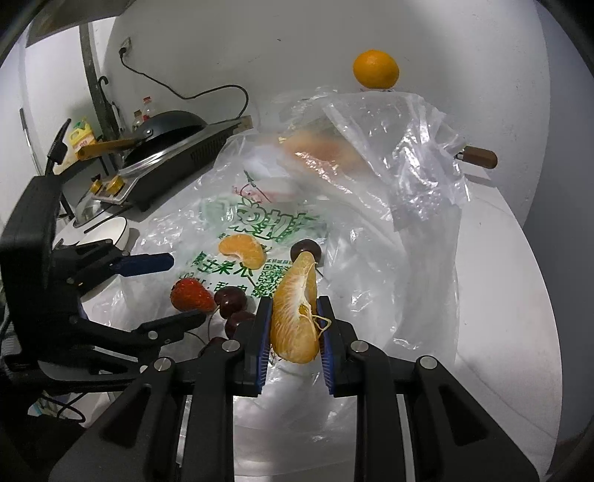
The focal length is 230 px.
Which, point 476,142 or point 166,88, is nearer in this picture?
point 476,142

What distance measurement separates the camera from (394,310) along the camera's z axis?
15.5cm

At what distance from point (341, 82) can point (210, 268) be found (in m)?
0.554

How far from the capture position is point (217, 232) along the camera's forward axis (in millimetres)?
273

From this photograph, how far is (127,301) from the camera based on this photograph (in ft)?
0.698

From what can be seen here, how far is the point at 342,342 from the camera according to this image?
0.264 ft

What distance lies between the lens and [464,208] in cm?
23.9

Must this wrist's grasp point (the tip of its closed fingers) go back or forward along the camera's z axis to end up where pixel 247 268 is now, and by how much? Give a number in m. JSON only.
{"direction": "forward", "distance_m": 0.099}

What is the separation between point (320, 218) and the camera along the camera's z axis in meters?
0.227

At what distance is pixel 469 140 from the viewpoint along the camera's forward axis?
1.411 feet

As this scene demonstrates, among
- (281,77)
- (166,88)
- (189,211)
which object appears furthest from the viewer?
(166,88)

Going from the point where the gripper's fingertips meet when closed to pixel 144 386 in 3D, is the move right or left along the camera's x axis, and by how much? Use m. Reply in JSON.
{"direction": "left", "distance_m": 0.050}

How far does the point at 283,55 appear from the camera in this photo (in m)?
0.474

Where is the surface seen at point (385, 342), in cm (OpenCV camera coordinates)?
(6.6, 7.1, 14.3)

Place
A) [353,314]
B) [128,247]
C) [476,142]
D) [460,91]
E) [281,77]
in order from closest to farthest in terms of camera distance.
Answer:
[353,314]
[128,247]
[460,91]
[476,142]
[281,77]

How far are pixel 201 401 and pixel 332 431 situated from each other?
10.0cm

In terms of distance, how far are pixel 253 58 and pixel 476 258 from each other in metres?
0.716

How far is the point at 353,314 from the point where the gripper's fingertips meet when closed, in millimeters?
58

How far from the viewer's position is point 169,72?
1.949 ft

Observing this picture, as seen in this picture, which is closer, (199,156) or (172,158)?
(172,158)

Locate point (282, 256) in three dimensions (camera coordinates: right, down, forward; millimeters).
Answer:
(-12, 14, 233)

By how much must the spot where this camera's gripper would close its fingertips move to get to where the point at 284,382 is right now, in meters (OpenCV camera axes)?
(-0.007, 0.058, 0.004)

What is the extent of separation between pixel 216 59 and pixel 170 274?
700 mm

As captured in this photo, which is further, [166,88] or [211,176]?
[166,88]

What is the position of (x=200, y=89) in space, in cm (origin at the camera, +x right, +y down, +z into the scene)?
(-32.6, -53.7, 62.0)

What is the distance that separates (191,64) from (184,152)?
463 mm

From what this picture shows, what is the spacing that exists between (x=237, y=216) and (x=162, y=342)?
182 mm
